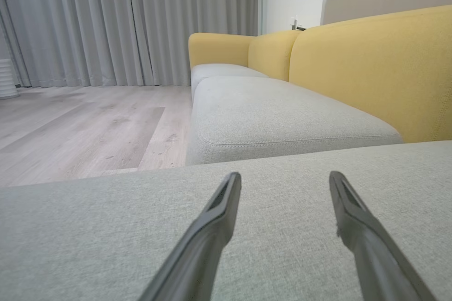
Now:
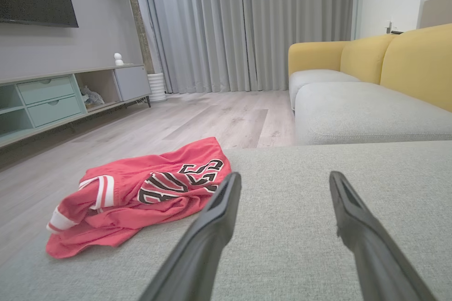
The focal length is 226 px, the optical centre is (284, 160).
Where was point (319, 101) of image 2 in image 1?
[216, 97]
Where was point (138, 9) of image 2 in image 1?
out of view
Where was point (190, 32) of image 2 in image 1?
[55, 8]
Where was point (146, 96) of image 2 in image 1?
out of view
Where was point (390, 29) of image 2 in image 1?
[295, 26]
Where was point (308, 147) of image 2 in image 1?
[172, 176]
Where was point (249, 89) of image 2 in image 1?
[142, 83]
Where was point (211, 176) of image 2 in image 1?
out of view
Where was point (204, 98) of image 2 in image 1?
[77, 93]
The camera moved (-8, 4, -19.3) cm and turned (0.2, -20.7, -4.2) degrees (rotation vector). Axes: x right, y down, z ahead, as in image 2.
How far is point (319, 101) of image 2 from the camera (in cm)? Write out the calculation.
Same point in image 1: (216, 97)
Lens distortion: small
Corrected for the turn = (216, 97) rotated by (-0.2, 20.7, 4.2) degrees = (304, 98)
Shift in x = 304 - 319 = -15 px
Pixels from centre = 304 - 284 = 20 px
Depth = (focal length · move right - pixels from centre · move ahead) / shift = (226 · (-8) - 20 · (-19.3)) / (-15) = (-1808 - (-386)) / (-15) = -1422 / (-15) = 94.8 cm
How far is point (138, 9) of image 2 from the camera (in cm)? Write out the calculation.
Same point in image 1: out of view, so can't triangulate
Depth ≈ 263.5 cm
